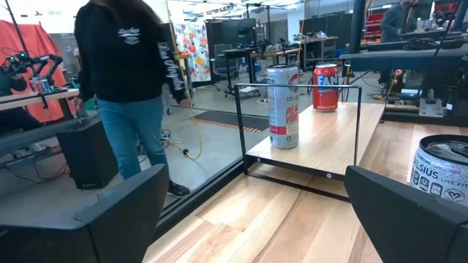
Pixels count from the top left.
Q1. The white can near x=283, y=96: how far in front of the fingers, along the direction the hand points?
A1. 32.4 cm along the approach axis.

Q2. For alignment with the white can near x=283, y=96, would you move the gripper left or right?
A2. Easy: right.

